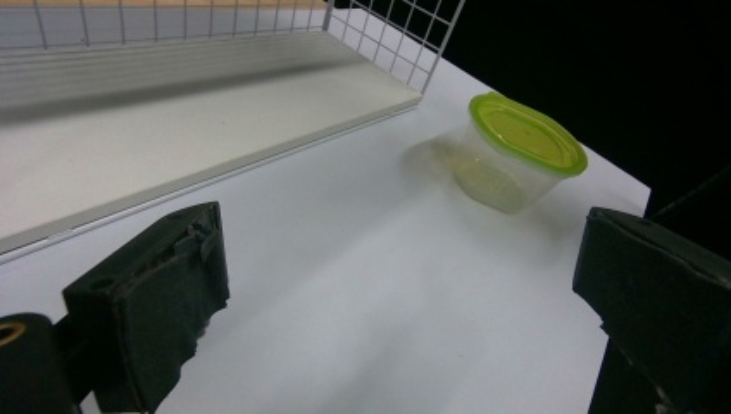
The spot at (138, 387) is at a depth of 60 mm.
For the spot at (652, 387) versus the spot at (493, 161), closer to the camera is the spot at (652, 387).
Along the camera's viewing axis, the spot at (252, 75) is 323 mm out.
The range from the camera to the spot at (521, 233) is 305 mm.
